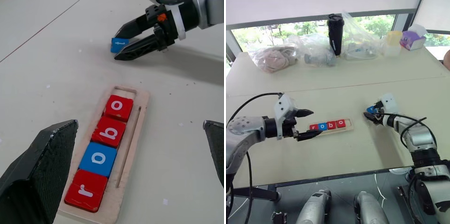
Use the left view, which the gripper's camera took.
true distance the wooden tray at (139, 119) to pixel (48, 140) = 0.161 metres
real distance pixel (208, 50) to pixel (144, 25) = 0.128 metres
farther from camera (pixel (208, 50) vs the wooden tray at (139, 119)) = pixel (208, 50)
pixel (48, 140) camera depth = 0.073 metres
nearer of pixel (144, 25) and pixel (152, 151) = pixel (152, 151)
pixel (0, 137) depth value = 0.213 metres
